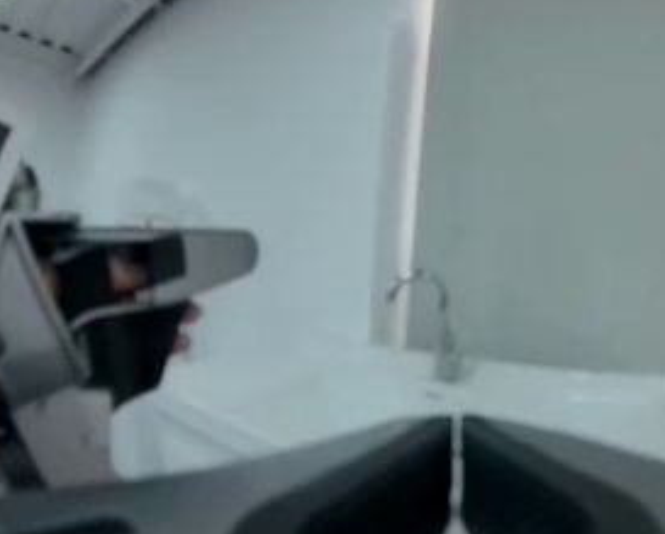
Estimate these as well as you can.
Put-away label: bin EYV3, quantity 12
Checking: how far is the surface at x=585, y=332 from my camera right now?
About 786 millimetres
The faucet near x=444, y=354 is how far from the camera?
About 831 millimetres
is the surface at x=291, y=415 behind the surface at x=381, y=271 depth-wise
No
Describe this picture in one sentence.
A blurry view over dark gripper fingers shows a white counter with a curved metal faucet, pale walls, and a grey and black device with someone's fingers showing at the left.
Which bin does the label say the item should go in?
EYV3
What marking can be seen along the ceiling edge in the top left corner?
A row of small dark spots
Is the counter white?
Yes, it's white.
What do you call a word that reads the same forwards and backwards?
A palindrome
